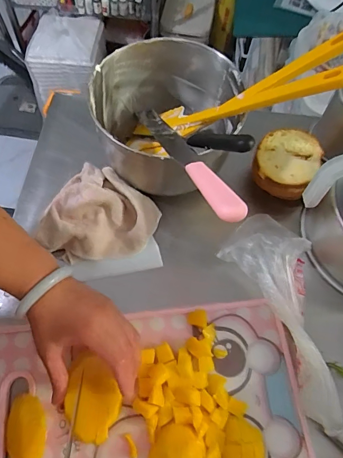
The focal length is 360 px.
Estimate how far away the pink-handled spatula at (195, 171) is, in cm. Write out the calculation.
Endpoints: (137, 112), (241, 220)
Real span ≈ 18.3 cm
Apparent span = √((241 − 137)² + (220 − 112)²) = 150 px
Depth = focal length × real span ÷ apparent span = 360 × 18.3 ÷ 150 = 43.9 cm
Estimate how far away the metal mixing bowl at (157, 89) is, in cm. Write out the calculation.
Endpoints: (164, 37), (164, 196)
Real span ≈ 22.2 cm
Apparent span = 196 − 37 = 159 px
Depth = focal length × real span ÷ apparent span = 360 × 22.2 ÷ 159 = 50.3 cm
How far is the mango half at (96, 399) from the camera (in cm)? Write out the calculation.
Endpoints: (98, 357), (83, 442)
Real span ≈ 9.6 cm
Apparent span = √((98 − 83)² + (442 − 357)²) = 86 px
Depth = focal length × real span ÷ apparent span = 360 × 9.6 ÷ 86 = 40.2 cm
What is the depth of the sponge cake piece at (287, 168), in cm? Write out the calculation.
Endpoints: (288, 128), (288, 200)
Real span ≈ 10.6 cm
Apparent span = 200 − 128 = 72 px
Depth = focal length × real span ÷ apparent span = 360 × 10.6 ÷ 72 = 53.0 cm
